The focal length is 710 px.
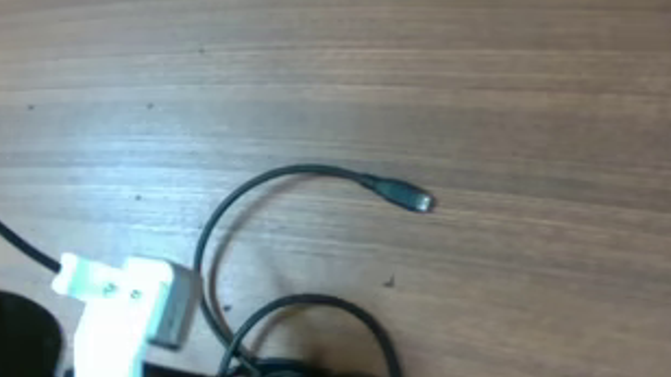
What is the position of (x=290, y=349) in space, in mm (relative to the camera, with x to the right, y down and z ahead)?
(-29, 104, 453)

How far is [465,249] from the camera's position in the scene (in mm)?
436

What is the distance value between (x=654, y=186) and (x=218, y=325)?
27.8cm

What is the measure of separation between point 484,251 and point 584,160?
0.078 meters

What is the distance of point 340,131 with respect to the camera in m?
0.478

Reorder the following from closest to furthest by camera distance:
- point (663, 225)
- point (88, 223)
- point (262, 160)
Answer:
point (663, 225)
point (262, 160)
point (88, 223)

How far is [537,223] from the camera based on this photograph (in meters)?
0.427

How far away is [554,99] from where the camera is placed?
44.1cm

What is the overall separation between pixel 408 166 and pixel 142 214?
0.648ft

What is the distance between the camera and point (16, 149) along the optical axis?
562 mm

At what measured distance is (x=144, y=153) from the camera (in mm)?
522

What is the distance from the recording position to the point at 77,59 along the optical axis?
56.4 centimetres

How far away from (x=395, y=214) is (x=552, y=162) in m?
0.098

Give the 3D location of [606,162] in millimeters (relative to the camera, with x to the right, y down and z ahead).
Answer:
(154, -15, 424)

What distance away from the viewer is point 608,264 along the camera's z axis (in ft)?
1.347

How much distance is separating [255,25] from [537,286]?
0.874 ft

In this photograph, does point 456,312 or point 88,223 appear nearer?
point 456,312

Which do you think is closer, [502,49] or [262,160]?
[502,49]

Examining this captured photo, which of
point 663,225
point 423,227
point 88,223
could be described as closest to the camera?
point 663,225

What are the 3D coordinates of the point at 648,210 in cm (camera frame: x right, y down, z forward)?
(17.2, 1.2, 41.1)

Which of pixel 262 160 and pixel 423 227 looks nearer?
pixel 423 227

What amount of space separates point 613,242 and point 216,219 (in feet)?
0.819

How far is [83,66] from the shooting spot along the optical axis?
0.560 m
